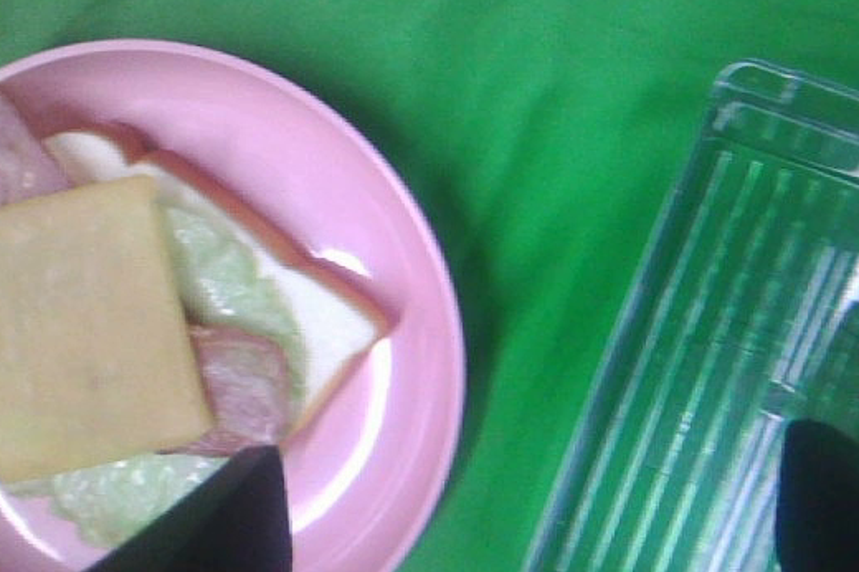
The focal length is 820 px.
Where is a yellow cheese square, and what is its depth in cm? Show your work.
Location: (93, 367)
Edge pixels: (43, 197), (103, 461)
Apparent span = sqrt((103 - 43)^2 + (461 - 197)^2) = 271 px
True span ≈ 8.6 cm
Distance = focal length * true span / apparent span = 820 * 8.6 / 271 = 26.0 cm
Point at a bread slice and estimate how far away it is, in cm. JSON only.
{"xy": [339, 321], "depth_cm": 27.2}
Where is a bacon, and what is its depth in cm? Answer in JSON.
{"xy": [23, 172], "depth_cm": 25.9}
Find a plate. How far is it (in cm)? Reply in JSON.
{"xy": [369, 467], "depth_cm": 29.1}
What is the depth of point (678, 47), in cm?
28.2
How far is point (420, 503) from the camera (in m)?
0.272
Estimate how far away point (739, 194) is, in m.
0.287
